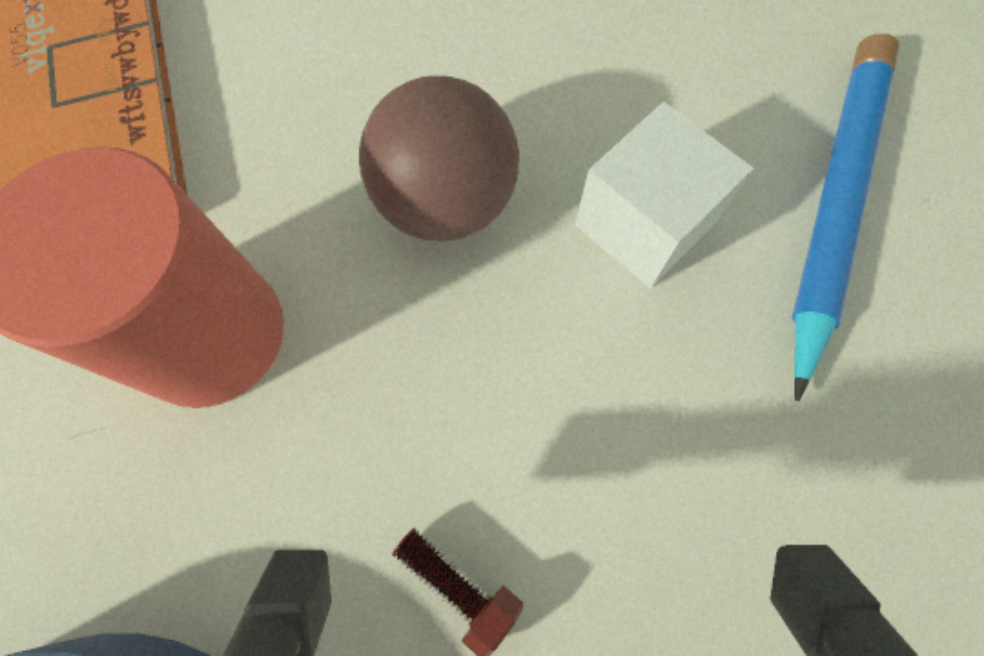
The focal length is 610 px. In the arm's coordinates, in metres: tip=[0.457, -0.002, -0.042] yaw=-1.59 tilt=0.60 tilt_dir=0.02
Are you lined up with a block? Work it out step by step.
Block: pixel (658, 192)
Where the gripper would land if it went straight down: (538, 566)
Gap right in the image ≈ 0.029 m
Gap up in the image ≈ 0.082 m
Image right, in the arm's axes = (cos(yaw), sin(yaw)) = (cos(-1.59), sin(-1.59)) = (-0.019, -1.000)
Image up, in the arm's axes = (-sin(yaw), cos(yaw)) = (1.000, -0.019)
Move = gap right * image right + gap up * image up = 0.029 * (-0.019, -1.000) + 0.082 * (1.000, -0.019) = (0.081, -0.031) m
Goal = tip + move = (0.457, -0.002) + (0.081, -0.031) = (0.538, -0.033) m
Distance to move = sqrt(0.081^2 + (-0.031)^2) = 0.087 m
Lined up (within 0.02 m)? 0.087 >= 0.02, so no
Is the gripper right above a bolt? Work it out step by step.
Bolt: pixel (452, 585)
Where the gripper would land if it went straight down: (538, 566)
Gap right in the image ≈ -0.019 m
Gap up in the image ≈ -0.003 m
Image right, in the arm's axes = (cos(yaw), sin(yaw)) = (cos(-1.59), sin(-1.59)) = (-0.019, -1.000)
Image up, in the arm's axes = (-sin(yaw), cos(yaw)) = (1.000, -0.019)
Move = gap right * image right + gap up * image up = -0.019 * (-0.019, -1.000) + (-0.003) * (1.000, -0.019) = (-0.003, 0.019) m
Goal = tip + move = (0.457, -0.002) + (-0.003, 0.019) = (0.454, 0.017) m
Distance to move = sqrt((-0.003)^2 + 0.019^2) = 0.019 m
Lined up (within 0.02 m)? 0.019 < 0.02, so yes
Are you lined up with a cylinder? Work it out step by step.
Cylinder: pixel (123, 279)
Where the gripper would land if it went straight down: (538, 566)
Gap right in the image ≈ -0.074 m
Gap up in the image ≈ 0.050 m
Image right, in the arm's axes = (cos(yaw), sin(yaw)) = (cos(-1.59), sin(-1.59)) = (-0.019, -1.000)
Image up, in the arm's axes = (-sin(yaw), cos(yaw)) = (1.000, -0.019)
Move = gap right * image right + gap up * image up = -0.074 * (-0.019, -1.000) + 0.050 * (1.000, -0.019) = (0.051, 0.073) m
Goal = tip + move = (0.457, -0.002) + (0.051, 0.073) = (0.508, 0.071) m
Distance to move = sqrt(0.051^2 + 0.073^2) = 0.089 m
Lined up (within 0.02 m)? 0.089 >= 0.02, so no
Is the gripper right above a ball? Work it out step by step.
Ball: pixel (438, 157)
Where the gripper would land if it went straight down: (538, 566)
Gap right in the image ≈ -0.021 m
Gap up in the image ≈ 0.086 m
Image right, in the arm's axes = (cos(yaw), sin(yaw)) = (cos(-1.59), sin(-1.59)) = (-0.019, -1.000)
Image up, in the arm's axes = (-sin(yaw), cos(yaw)) = (1.000, -0.019)
Move = gap right * image right + gap up * image up = -0.021 * (-0.019, -1.000) + 0.086 * (1.000, -0.019) = (0.086, 0.019) m
Goal = tip + move = (0.457, -0.002) + (0.086, 0.019) = (0.543, 0.017) m
Distance to move = sqrt(0.086^2 + 0.019^2) = 0.088 m
Lined up (within 0.02 m)? 0.088 >= 0.02, so no
